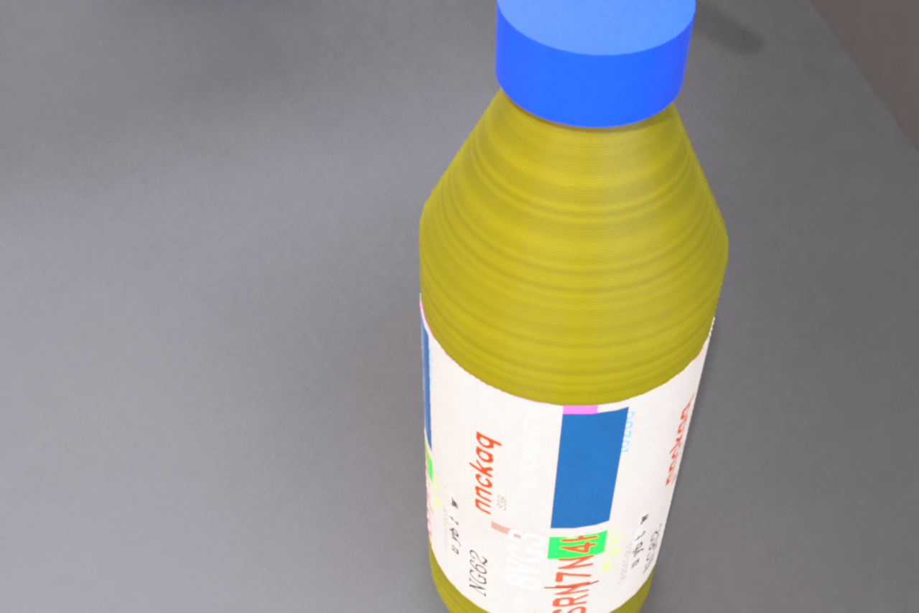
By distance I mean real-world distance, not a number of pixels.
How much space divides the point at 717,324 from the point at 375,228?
112 mm

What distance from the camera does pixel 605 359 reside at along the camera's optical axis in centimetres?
19.7

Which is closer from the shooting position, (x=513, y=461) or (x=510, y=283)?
(x=510, y=283)

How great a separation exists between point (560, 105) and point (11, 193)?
0.268 meters

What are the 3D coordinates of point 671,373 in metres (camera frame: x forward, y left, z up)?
(0.208, -0.038, -0.012)

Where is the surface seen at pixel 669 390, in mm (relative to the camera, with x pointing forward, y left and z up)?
(212, -38, -15)

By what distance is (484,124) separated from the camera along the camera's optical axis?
0.640 feet

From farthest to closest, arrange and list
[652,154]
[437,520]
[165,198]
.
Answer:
1. [165,198]
2. [437,520]
3. [652,154]

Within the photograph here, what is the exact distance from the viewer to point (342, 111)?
0.417 m

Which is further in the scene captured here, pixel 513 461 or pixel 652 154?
pixel 513 461

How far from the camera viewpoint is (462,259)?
0.198m

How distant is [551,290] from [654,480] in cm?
6.2

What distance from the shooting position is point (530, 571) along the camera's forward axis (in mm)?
247

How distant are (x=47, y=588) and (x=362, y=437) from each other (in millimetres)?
88

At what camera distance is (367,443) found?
31.7 cm

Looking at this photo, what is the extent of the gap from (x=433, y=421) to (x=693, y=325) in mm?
61

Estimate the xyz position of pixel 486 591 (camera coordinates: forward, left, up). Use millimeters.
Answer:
(261, -6, -64)

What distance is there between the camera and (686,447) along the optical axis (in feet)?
1.038

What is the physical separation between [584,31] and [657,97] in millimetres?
16

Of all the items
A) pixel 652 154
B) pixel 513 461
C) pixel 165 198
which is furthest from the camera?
pixel 165 198

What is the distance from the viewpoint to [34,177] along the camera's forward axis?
392 mm

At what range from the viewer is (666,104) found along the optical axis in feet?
0.590

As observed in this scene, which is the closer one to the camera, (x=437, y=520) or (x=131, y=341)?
(x=437, y=520)
